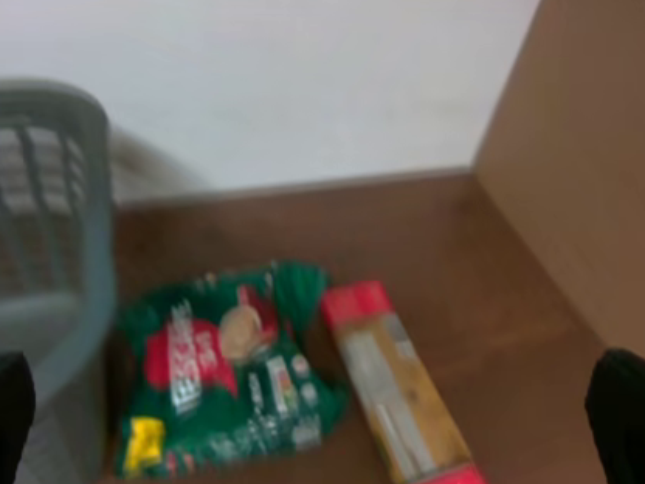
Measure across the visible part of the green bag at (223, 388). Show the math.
True size ≈ 18.0 cm
Edge pixels: (205, 278), (235, 461)
Size in pixels = √((235 − 205)² + (461 − 278)²) = 185 px
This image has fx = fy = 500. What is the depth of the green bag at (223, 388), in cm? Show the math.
Distance = focal length × true size ÷ size in pixels = 500 × 18.0 ÷ 185 = 48.6 cm
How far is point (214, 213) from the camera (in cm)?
73.0
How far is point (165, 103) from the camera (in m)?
0.64
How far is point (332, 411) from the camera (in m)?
0.46
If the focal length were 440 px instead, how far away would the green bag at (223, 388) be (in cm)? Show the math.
Distance = focal length × true size ÷ size in pixels = 440 × 18.0 ÷ 185 = 42.8 cm
